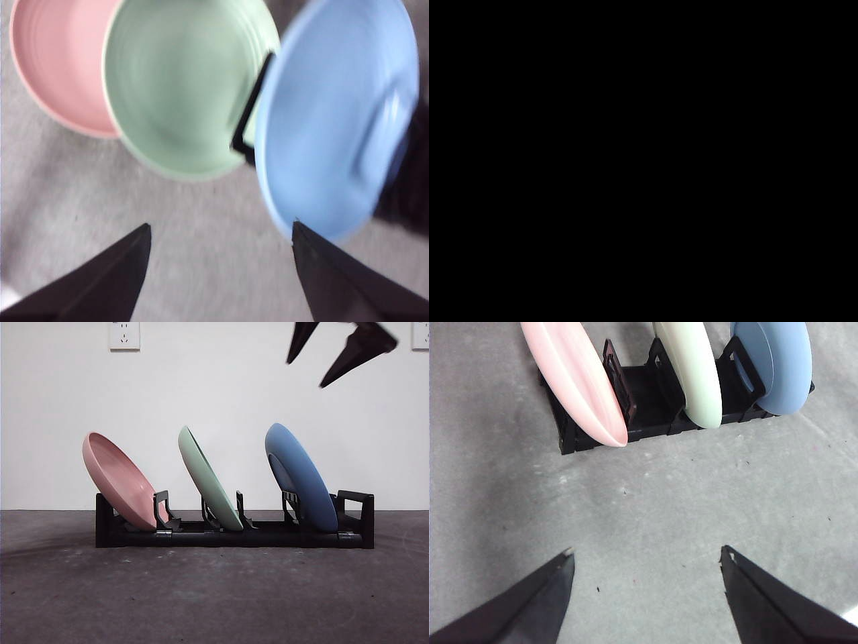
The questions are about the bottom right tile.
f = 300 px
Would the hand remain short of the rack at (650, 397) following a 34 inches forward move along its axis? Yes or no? no
